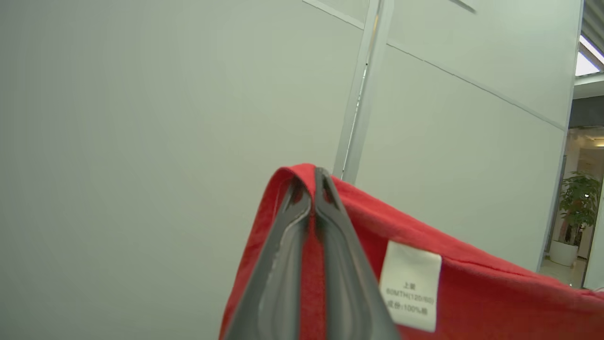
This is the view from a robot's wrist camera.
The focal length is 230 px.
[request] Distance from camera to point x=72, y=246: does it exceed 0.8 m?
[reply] No
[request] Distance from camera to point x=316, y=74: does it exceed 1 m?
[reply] No
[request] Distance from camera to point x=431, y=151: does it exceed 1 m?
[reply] No
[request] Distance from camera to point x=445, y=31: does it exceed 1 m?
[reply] No
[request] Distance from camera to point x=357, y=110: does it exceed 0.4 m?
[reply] Yes
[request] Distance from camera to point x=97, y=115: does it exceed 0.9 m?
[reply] No
